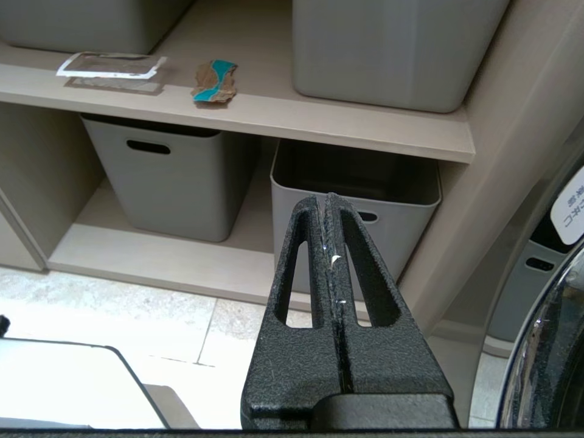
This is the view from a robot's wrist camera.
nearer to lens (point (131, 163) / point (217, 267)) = point (131, 163)
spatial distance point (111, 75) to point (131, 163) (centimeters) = 23
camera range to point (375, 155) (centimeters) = 80
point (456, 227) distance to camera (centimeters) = 53
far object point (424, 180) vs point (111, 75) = point (424, 180)
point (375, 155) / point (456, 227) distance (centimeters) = 31
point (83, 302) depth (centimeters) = 81
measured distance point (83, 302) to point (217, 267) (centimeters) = 28
